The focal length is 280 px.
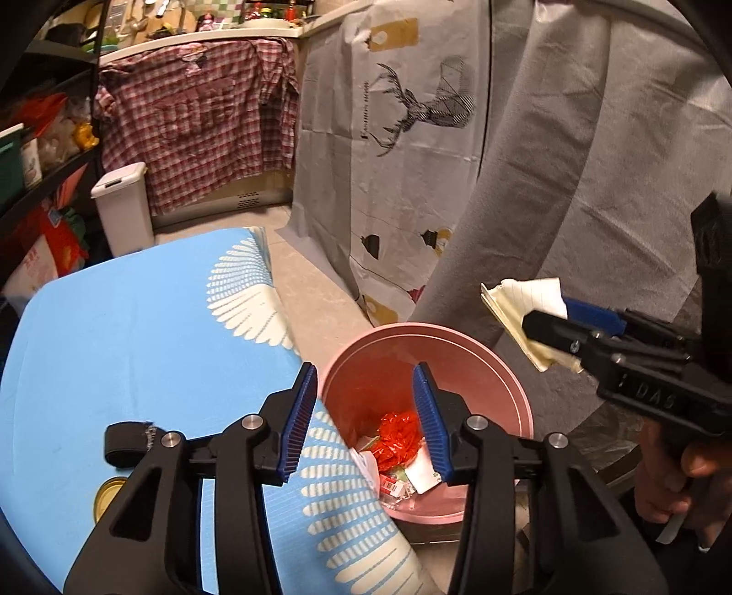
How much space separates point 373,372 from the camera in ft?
1.227

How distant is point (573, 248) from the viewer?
0.270m

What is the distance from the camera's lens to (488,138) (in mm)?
330

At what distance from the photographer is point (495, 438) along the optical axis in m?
0.067

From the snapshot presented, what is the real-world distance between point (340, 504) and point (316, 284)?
72.0 cm

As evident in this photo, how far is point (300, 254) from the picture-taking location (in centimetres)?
95.6

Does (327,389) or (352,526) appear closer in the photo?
(352,526)

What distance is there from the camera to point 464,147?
0.362m

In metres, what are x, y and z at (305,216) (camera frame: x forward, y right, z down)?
(0.990, -0.225, -0.299)

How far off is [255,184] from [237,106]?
15.06 inches

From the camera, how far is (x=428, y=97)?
354 millimetres

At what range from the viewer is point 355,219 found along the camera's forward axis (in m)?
0.636

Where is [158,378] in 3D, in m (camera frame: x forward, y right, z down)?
(0.208, -0.199, 0.077)

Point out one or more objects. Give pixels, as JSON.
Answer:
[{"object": "worktop", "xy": [114, 343]}]

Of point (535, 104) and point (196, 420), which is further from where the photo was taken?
point (535, 104)

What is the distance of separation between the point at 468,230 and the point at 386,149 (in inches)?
9.54

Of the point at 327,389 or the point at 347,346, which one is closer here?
the point at 327,389

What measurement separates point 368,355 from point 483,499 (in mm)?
308
